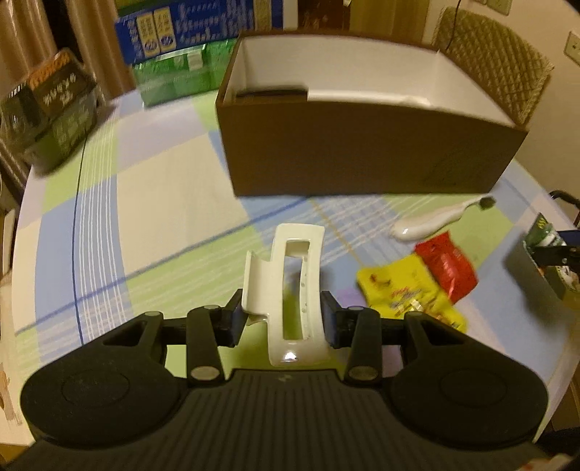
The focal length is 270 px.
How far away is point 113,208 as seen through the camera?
287 millimetres

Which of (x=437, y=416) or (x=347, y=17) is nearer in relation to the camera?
(x=437, y=416)

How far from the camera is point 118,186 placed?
30.7 centimetres

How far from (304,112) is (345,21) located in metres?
0.42

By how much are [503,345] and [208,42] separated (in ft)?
1.87

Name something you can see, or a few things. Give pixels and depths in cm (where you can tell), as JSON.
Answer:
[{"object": "dark wrapped package", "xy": [54, 108]}, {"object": "yellow snack packet", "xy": [405, 294], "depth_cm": 21.4}, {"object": "red snack packet", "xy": [447, 264], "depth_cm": 21.4}, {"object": "white toothbrush", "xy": [435, 217], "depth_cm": 25.7}, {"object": "brown cardboard box", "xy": [362, 152], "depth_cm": 23.9}]

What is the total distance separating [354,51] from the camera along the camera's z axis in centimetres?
35.4

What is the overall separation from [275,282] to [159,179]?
246 mm

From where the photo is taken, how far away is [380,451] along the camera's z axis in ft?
0.12

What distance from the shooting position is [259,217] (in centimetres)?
27.8

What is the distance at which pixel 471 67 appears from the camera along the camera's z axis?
1.944 feet

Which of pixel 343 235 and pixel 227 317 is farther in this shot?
pixel 343 235

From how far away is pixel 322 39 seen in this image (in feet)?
1.11

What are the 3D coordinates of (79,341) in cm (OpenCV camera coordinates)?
(-20.5, 11.2, 19.5)

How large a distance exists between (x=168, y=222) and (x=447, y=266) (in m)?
0.28

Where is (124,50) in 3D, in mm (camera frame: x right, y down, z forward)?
(-259, -293, 306)

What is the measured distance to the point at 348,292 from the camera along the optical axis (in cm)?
23.1

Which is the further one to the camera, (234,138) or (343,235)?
(343,235)
